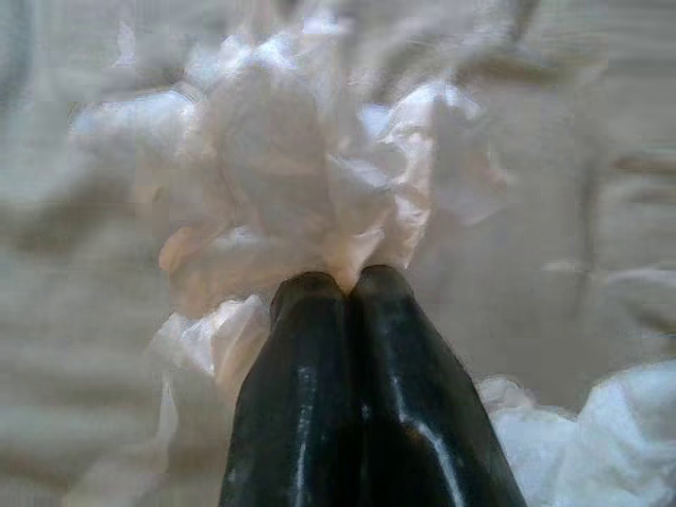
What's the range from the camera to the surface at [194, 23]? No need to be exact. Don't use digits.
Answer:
twenty centimetres
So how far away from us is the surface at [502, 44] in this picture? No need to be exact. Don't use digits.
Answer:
twenty-two centimetres
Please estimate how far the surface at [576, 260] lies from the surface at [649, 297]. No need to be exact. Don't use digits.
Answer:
three centimetres
